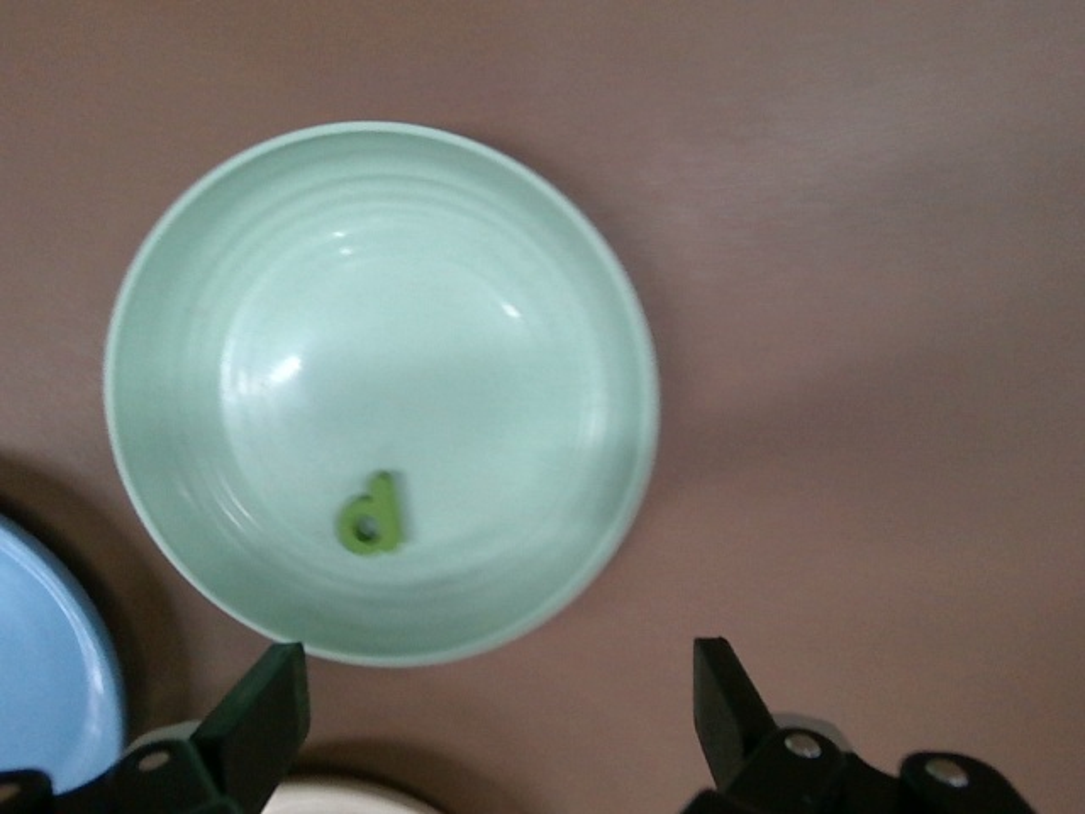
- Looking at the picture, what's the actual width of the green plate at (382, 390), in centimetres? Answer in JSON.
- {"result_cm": 19.7}
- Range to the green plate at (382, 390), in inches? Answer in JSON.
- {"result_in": 10.2}
